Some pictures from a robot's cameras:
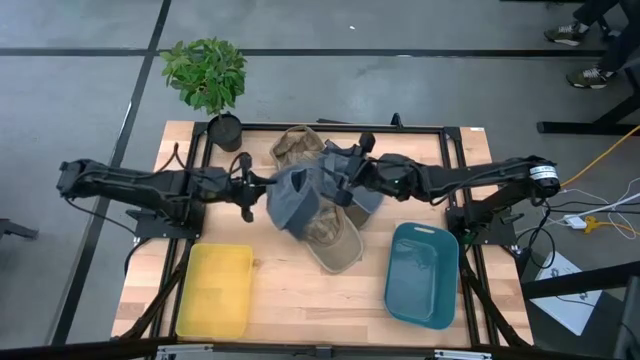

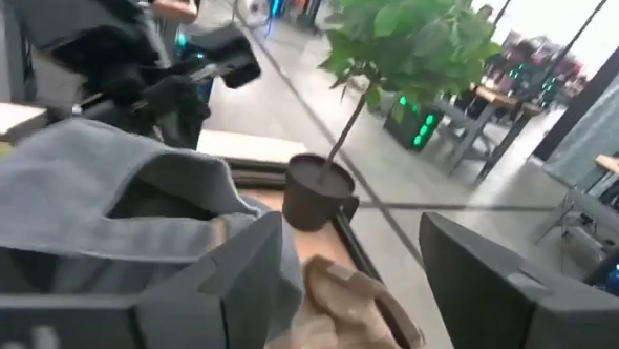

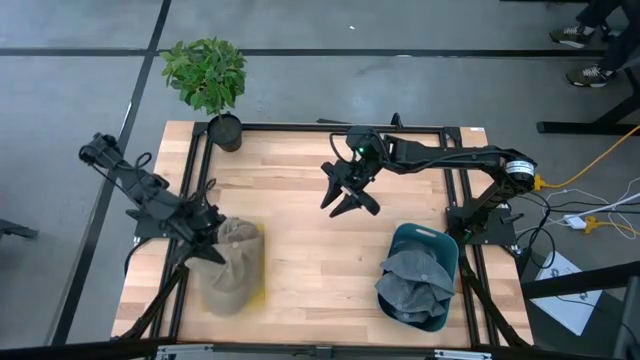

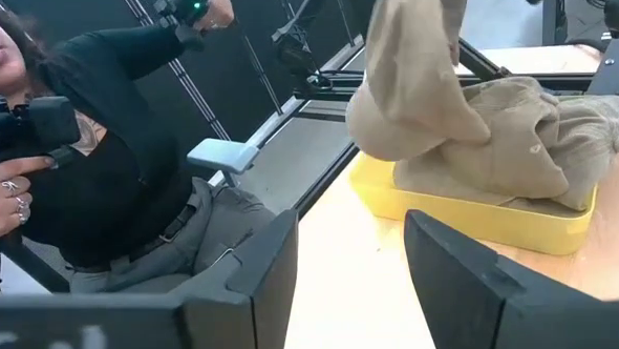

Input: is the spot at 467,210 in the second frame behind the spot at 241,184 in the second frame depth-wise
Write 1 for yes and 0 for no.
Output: 1
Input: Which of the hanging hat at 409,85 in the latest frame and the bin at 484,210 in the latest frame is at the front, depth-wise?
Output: The hanging hat.
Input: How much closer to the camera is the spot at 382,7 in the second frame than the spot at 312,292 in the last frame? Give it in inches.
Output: 2.2 inches.
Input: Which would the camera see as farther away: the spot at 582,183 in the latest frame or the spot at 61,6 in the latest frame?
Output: The spot at 61,6 in the latest frame.
